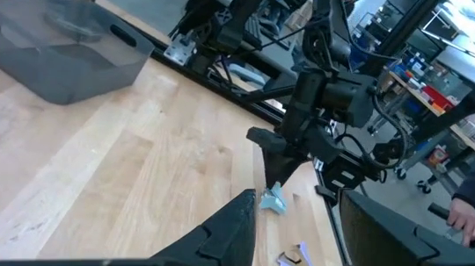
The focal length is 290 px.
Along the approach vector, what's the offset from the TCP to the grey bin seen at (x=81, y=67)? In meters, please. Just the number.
0.283
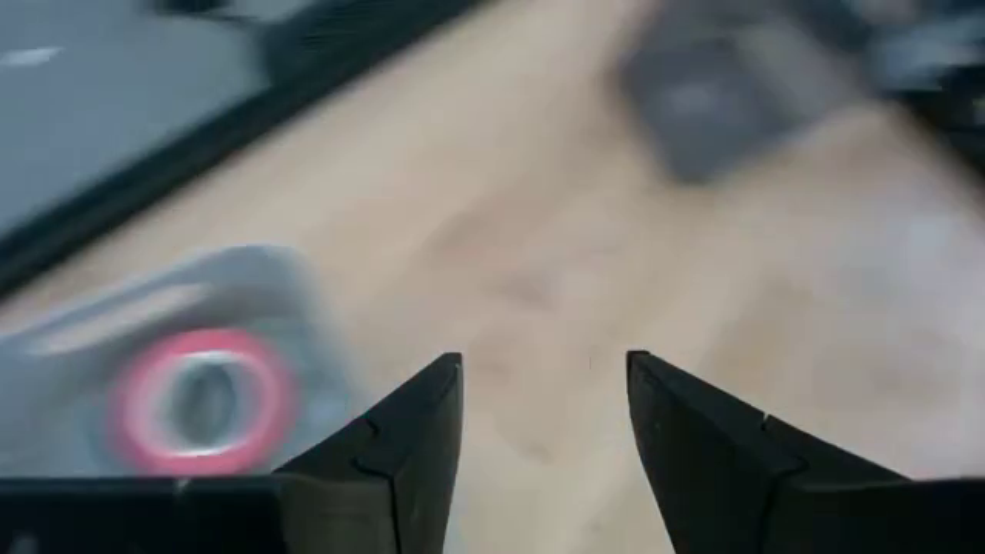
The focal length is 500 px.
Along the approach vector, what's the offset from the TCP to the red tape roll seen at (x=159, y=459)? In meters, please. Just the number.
0.059
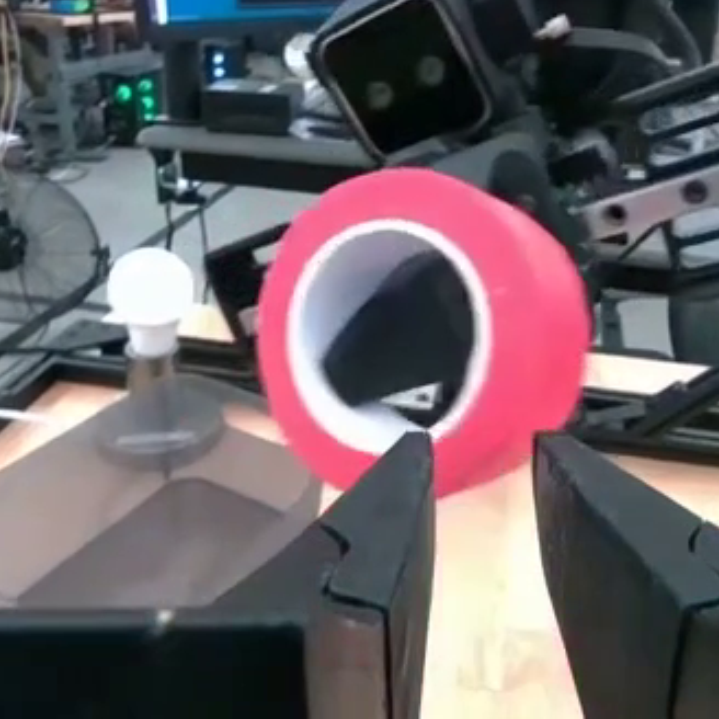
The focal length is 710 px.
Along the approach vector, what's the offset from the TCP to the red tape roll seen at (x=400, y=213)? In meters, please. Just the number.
0.027
